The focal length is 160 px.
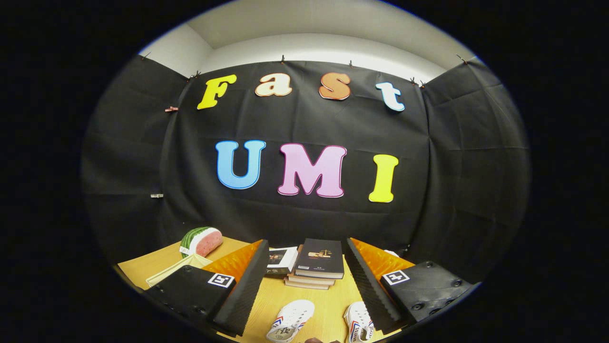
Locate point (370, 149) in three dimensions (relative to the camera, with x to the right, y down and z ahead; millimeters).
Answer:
(365, -187, 849)

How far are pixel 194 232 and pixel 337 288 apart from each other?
68.3 centimetres

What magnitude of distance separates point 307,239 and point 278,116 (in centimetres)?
78.9

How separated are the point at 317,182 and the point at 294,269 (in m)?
0.538

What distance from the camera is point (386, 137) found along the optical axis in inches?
33.20

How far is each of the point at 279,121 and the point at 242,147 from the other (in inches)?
11.21

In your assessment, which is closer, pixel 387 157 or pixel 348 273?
pixel 348 273

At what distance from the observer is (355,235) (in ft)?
2.806

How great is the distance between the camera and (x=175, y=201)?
846mm

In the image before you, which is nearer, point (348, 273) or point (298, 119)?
point (348, 273)

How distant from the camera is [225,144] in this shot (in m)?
0.875

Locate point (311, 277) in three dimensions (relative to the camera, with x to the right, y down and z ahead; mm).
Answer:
(10, 385, 421)

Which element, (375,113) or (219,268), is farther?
(375,113)

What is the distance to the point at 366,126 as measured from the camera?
2.785ft

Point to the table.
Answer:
(328, 304)

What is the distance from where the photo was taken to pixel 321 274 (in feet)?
1.370

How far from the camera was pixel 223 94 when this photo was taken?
869 mm

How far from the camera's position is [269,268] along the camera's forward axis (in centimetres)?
44.6
